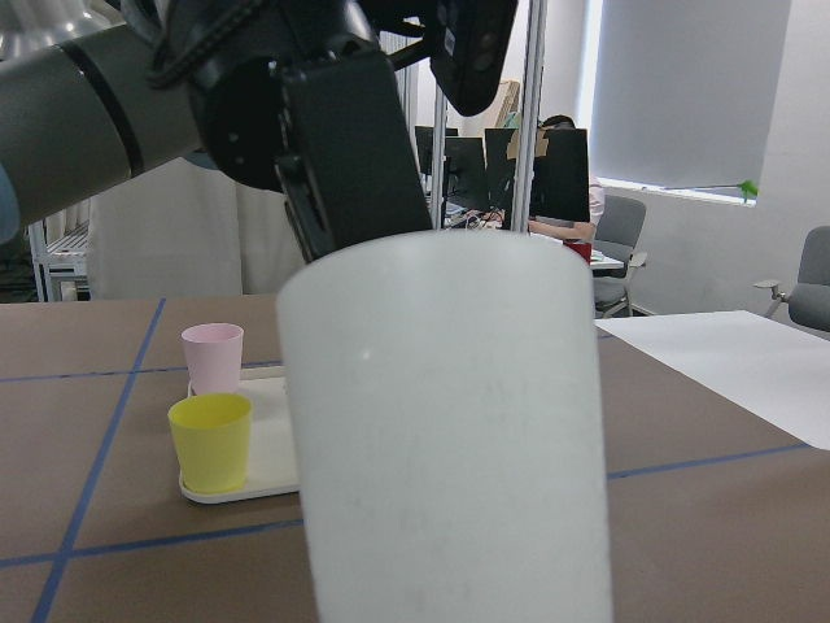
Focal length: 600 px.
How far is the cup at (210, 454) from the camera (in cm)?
58.8
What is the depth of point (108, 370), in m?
0.877
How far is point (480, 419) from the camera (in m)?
0.128
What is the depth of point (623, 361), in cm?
97.2
